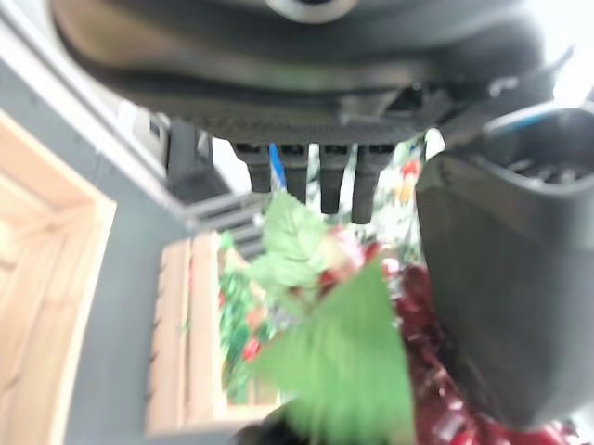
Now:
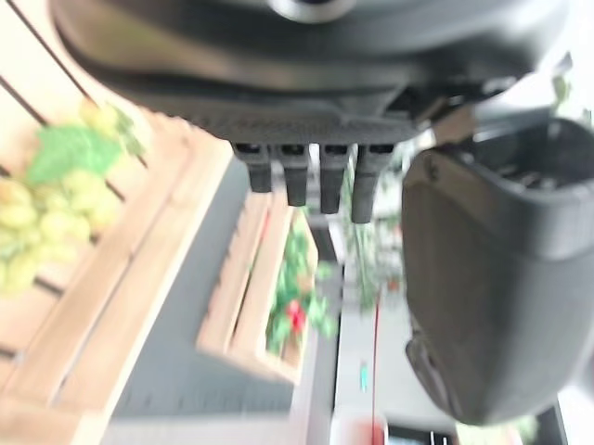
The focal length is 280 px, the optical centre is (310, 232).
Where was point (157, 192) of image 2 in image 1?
[31, 295]
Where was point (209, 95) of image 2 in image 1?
on the gripper
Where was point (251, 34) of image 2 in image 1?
on the gripper
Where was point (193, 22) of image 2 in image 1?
on the gripper
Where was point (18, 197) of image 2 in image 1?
out of view
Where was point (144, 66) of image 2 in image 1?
on the gripper
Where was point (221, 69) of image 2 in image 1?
on the gripper
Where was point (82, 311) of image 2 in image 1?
out of view
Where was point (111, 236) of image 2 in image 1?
out of view
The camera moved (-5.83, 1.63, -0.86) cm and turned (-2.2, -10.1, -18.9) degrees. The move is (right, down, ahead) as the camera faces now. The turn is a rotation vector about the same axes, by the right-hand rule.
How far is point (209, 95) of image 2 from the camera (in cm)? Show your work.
Same point in image 1: it moves with the camera, so can't triangulate
Depth by eye ≈ 5.2 cm
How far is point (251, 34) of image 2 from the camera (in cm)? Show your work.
Same point in image 1: it moves with the camera, so can't triangulate
Depth by eye ≈ 4.2 cm
